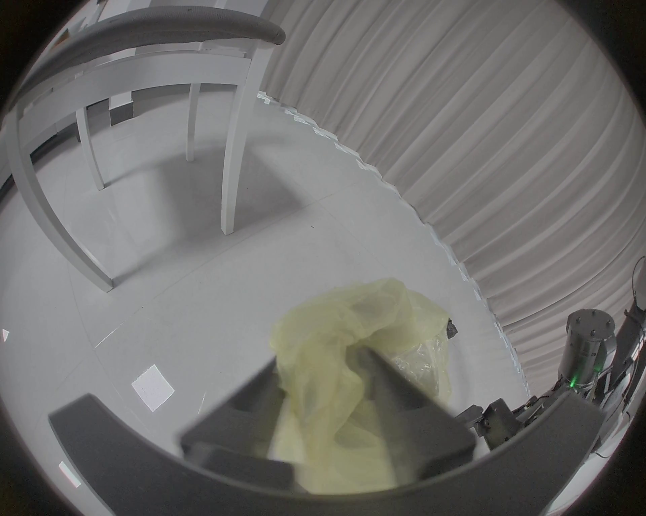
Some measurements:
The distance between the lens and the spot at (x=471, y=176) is 75.0 centimetres.
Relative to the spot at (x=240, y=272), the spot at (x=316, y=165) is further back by 42.7 centimetres.
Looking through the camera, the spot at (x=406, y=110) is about 77.7 centimetres away.
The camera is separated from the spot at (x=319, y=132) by 112.7 centimetres.
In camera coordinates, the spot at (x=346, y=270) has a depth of 56.2 centimetres.
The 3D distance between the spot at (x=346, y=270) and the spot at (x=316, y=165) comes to 59.4 centimetres.
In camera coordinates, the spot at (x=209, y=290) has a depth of 34.7 centimetres.
